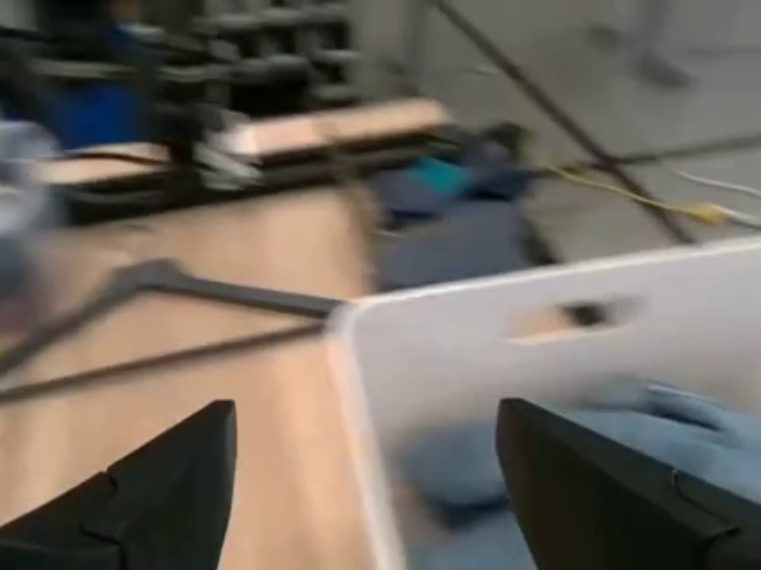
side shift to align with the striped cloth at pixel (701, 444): 8.7 inches right
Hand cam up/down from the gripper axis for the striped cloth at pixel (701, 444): Down
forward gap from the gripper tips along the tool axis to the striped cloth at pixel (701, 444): 7.7 inches
